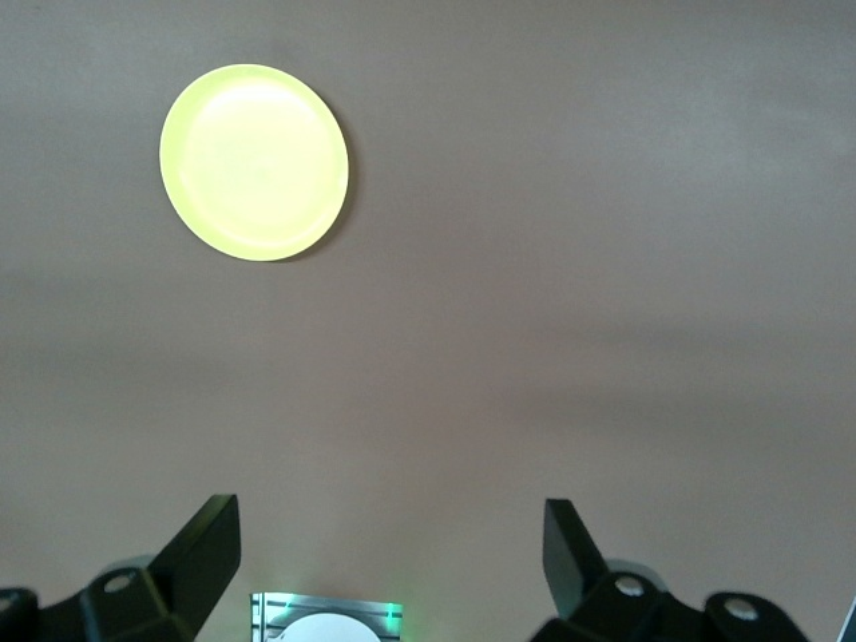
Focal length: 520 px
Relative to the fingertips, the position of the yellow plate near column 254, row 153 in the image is higher.
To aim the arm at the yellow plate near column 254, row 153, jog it 161 mm left and 187 mm up.
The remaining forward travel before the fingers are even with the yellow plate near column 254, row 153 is 373 mm.
